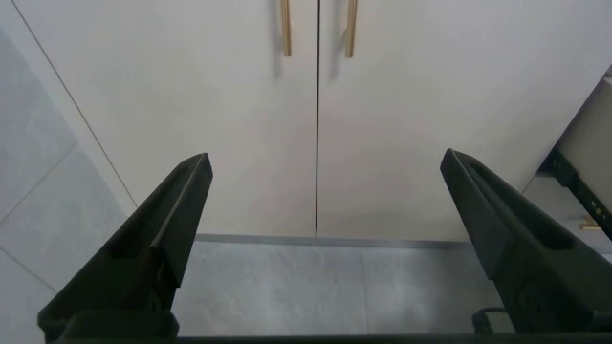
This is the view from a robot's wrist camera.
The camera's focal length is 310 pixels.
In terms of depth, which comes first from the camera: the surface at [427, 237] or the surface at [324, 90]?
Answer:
surface at [324, 90]
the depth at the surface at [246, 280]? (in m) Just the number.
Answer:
0.718
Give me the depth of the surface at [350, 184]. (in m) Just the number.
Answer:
0.558
